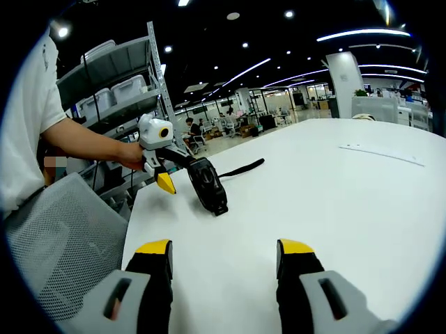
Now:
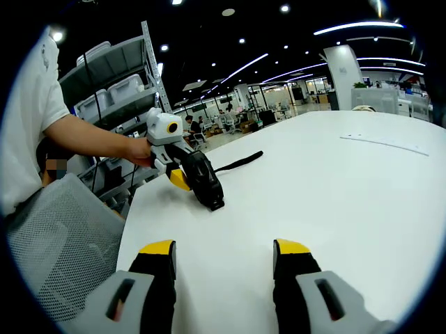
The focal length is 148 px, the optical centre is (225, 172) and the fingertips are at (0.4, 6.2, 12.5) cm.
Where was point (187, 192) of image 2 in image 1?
[191, 196]
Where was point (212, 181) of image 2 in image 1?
[216, 187]
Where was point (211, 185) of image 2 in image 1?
[216, 191]
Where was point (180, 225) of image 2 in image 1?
[184, 228]
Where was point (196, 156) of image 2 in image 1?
[203, 163]
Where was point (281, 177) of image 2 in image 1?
[282, 185]
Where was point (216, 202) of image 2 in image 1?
[221, 207]
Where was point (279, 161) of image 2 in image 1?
[281, 169]
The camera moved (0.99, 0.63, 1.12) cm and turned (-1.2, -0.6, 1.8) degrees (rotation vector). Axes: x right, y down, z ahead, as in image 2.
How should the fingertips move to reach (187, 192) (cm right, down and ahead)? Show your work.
In image 1: (191, 196)
Lens distortion: small
Without the rotation = (191, 196) rotated by (1.2, 0.6, -1.8) degrees = (193, 194)
Disparity in x = 193 - 187 = 6 px, too small to triangulate
Estimated depth: about 32.1 cm
Right of the camera = (x - centre x) * depth / focal length = (187 - 225) * 32.1 / 148 = -8.2 cm
Down from the camera = (y - centre y) * depth / focal length = (192 - 172) * 32.1 / 148 = 4.3 cm
From the fingertips = (right, down, depth) - fingertips = (-8.2, 4.3, 32.1) - (0.4, 6.2, 12.5) = (-8.6, -1.9, 19.6) cm
Would closing now pinch that exact spot? no
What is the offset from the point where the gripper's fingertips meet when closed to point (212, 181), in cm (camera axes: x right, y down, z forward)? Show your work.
In image 1: (216, 187)
Lens distortion: small
Without the rotation = (216, 187) rotated by (1.2, 0.6, -1.8) degrees = (218, 184)
Disparity in x = 218 - 212 = 6 px, too small to triangulate
Estimated depth: about 23.0 cm
Right of the camera = (x - centre x) * depth / focal length = (212 - 225) * 23.0 / 148 = -2.0 cm
Down from the camera = (y - centre y) * depth / focal length = (181 - 172) * 23.0 / 148 = 1.4 cm
From the fingertips = (right, down, depth) - fingertips = (-2.0, 1.4, 23.0) - (0.4, 6.2, 12.5) = (-2.4, -4.8, 10.5) cm
Would closing now pinch that exact spot? no
